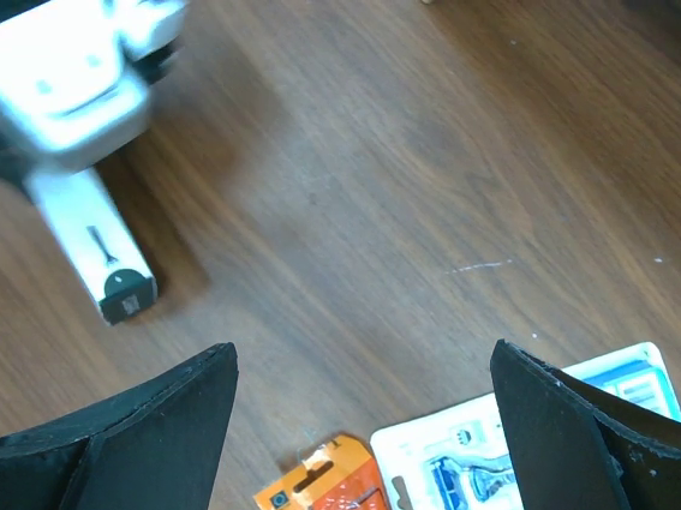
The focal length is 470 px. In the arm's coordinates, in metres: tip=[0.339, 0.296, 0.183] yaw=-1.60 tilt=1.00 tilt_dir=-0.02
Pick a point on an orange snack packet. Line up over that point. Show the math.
Orange snack packet: at (327, 509)
Going straight down, the gripper lands at: (370, 352)
Gap right in the image ≈ -0.025 m
Gap up in the image ≈ -0.093 m
Image right, in the arm's axes = (cos(yaw), sin(yaw)) = (cos(-1.60), sin(-1.60)) = (-0.029, -1.000)
Image up, in the arm's axes = (-sin(yaw), cos(yaw)) = (1.000, -0.029)
Move = gap right * image right + gap up * image up = -0.025 * (-0.029, -1.000) + (-0.093) * (1.000, -0.029) = (-0.092, 0.028) m
New position = tip + move = (0.339, 0.296) + (-0.092, 0.028) = (0.247, 0.324) m
Length of the move = sqrt((-0.092)^2 + 0.028^2) = 0.096 m
Lined up already (within 0.02 m)? 0.096 >= 0.02, so no
